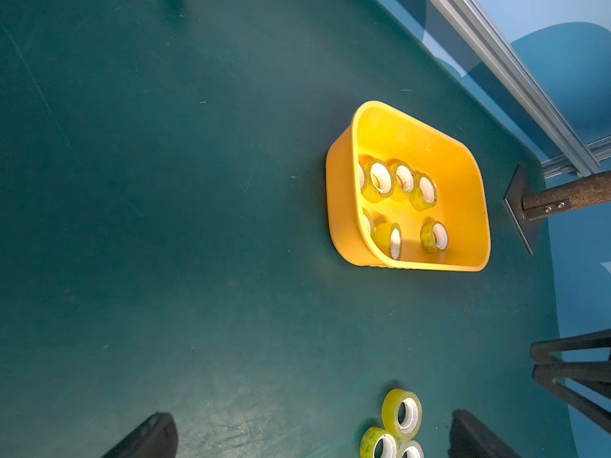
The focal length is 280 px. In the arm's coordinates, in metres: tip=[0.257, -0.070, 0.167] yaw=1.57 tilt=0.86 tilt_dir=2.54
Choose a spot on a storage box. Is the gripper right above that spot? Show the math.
Storage box: pixel (339, 203)
Where the gripper would land: (206, 355)
Error right in the picture ≈ 0.108 m
Error up in the picture ≈ 0.130 m
Picture right, in the arm's axes = (cos(yaw), sin(yaw)) = (cos(1.57), sin(1.57)) = (0.001, 1.000)
Picture up, in the arm's axes = (-sin(yaw), cos(yaw)) = (-1.000, 0.001)
Move = error right × picture right + error up × picture up = 0.108 × (0.001, 1.000) + 0.130 × (-1.000, 0.001) = (-0.130, 0.108) m
New position = tip + move = (0.257, -0.070) + (-0.130, 0.108) = (0.127, 0.038) m
Distance to move = √((-0.130)² + 0.108²) = 0.169 m
Lined up (within 0.02 m)? 0.169 ≥ 0.02, so no
